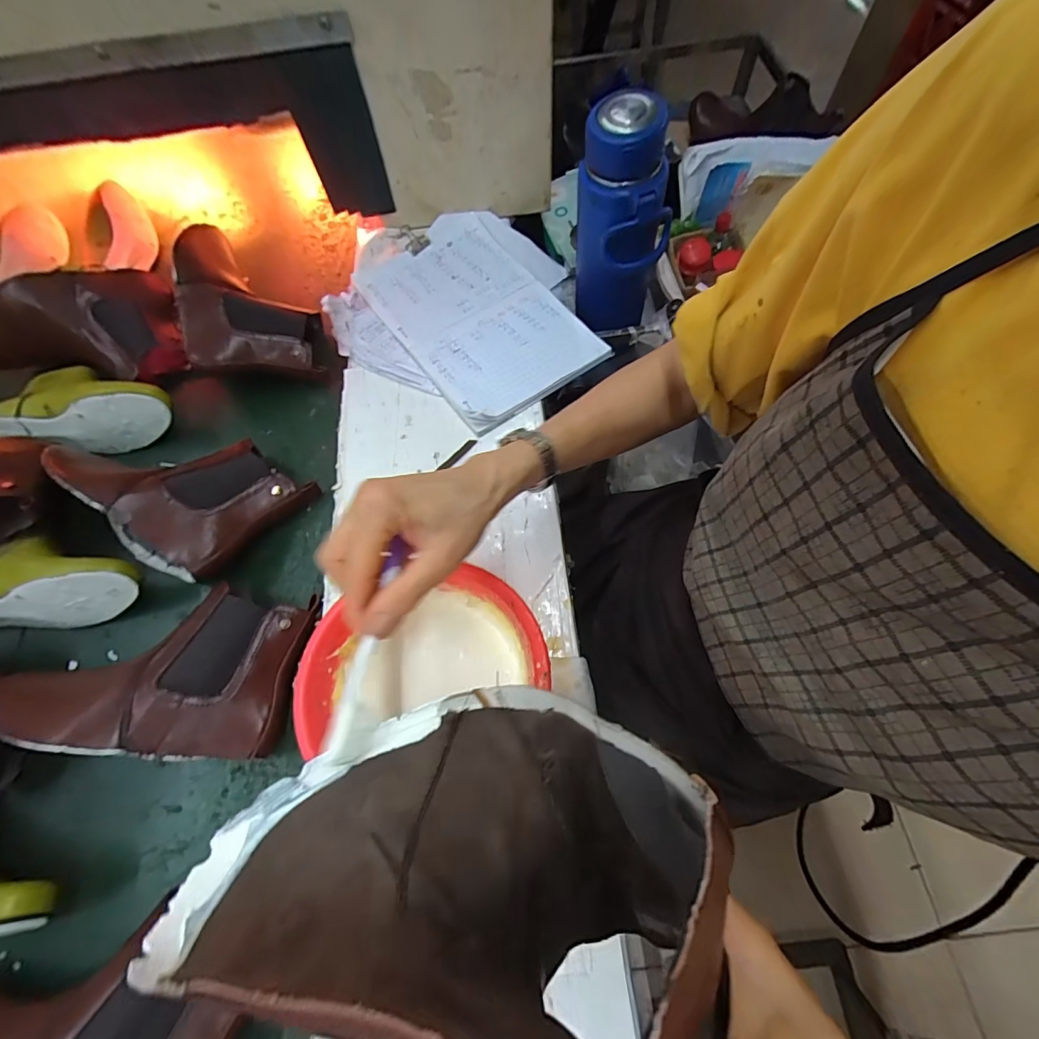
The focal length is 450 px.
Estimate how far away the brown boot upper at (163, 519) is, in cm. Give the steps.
Edge pixels: (64, 489), (314, 482)
True size ~ 27.3 cm
Apparent size = sqrt((314 - 64)**2 + (489 - 482)**2) = 250 px
Distance from the camera = focal length * true size / apparent size = 450 * 27.3 / 250 = 49.1 cm
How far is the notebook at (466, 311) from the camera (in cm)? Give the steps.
Edge pixels: (434, 222), (565, 384)
True size ~ 27.1 cm
Apparent size = sqrt((565 - 434)**2 + (384 - 222)**2) = 208 px
Distance from the camera = focal length * true size / apparent size = 450 * 27.1 / 208 = 58.6 cm
